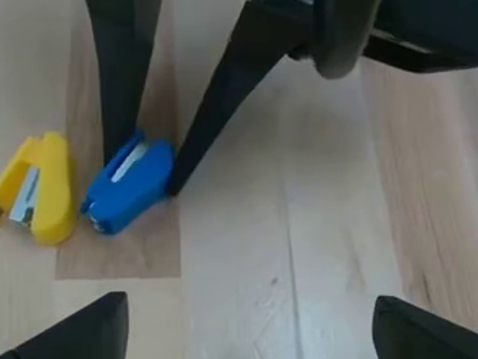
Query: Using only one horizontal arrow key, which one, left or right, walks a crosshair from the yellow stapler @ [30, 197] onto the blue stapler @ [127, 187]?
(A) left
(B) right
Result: B
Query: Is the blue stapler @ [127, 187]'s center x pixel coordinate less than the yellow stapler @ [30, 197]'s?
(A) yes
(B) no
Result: B
